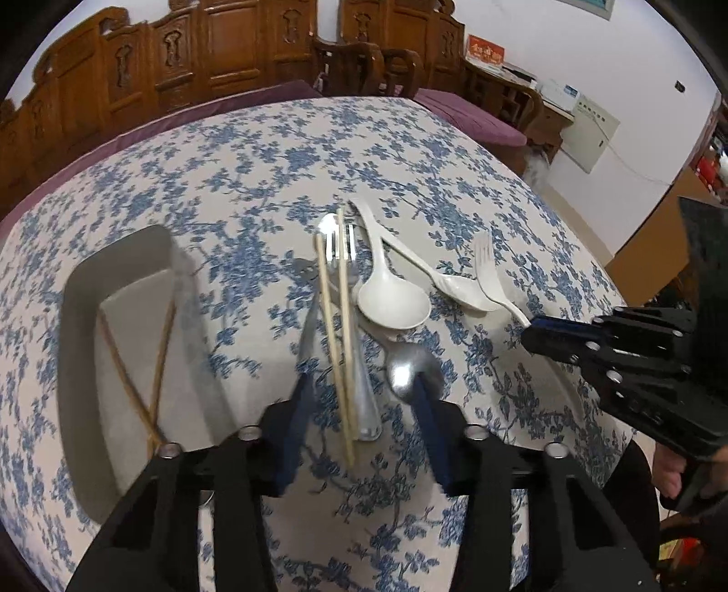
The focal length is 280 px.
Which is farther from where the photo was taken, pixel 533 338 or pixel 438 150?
pixel 438 150

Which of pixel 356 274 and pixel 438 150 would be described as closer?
pixel 356 274

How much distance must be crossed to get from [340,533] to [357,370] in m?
0.116

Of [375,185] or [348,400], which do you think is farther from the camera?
[375,185]

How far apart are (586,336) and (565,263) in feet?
0.817

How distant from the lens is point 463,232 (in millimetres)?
293

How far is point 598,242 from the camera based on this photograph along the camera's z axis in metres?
1.170

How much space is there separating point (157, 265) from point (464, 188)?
37.9 cm

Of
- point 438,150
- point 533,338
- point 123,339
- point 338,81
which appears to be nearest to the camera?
point 533,338

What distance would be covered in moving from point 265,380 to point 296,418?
9.7cm

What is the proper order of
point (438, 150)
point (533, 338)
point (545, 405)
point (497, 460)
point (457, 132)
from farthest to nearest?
point (457, 132) → point (438, 150) → point (545, 405) → point (533, 338) → point (497, 460)

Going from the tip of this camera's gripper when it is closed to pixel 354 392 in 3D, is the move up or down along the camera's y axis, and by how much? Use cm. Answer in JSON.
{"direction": "down", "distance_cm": 2.2}

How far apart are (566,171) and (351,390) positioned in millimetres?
1841

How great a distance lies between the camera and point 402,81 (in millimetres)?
608

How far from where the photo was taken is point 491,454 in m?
0.065

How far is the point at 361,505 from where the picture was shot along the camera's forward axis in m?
0.148

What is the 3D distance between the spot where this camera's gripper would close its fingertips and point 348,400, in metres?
0.060

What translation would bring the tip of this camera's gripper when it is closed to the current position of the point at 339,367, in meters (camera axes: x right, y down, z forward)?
(-0.017, 0.005, 0.062)

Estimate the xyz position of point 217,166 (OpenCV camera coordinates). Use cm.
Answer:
(-19.7, -19.4, 30.6)

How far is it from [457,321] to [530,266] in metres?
0.142

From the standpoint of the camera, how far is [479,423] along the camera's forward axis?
7.32 inches

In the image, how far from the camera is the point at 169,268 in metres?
0.212

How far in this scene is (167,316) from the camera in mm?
190

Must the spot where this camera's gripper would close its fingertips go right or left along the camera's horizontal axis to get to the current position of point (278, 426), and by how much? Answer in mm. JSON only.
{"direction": "left", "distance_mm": 28}

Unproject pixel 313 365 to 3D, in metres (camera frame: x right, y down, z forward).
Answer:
(-0.035, 0.040, 0.194)

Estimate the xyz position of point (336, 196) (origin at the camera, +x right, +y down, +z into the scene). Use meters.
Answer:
(-0.030, -0.126, 0.293)

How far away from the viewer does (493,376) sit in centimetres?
20.8
